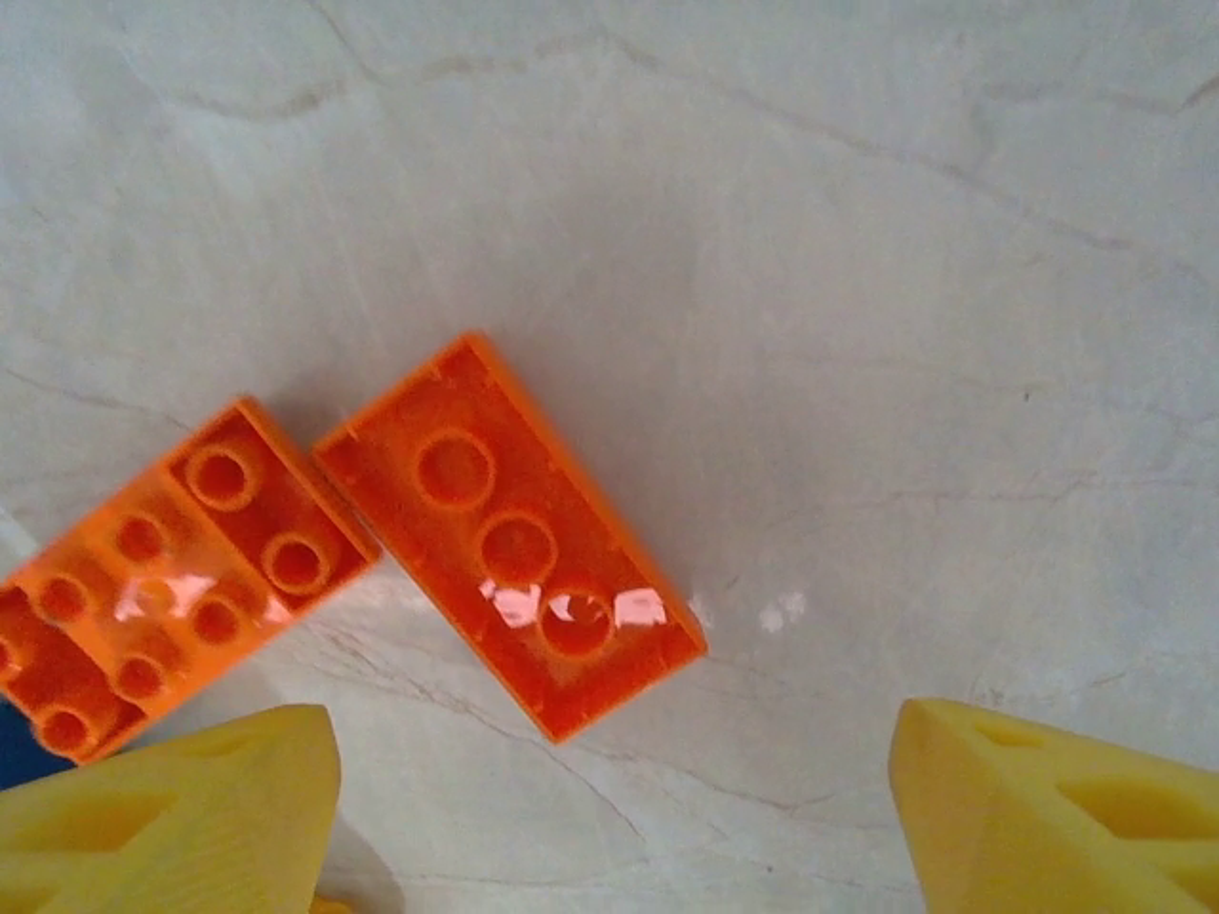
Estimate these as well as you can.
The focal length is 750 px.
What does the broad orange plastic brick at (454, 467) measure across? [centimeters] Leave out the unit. 3.1
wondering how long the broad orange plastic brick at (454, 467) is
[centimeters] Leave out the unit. 6.2
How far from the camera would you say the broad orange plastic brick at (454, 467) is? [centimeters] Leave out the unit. 11.4
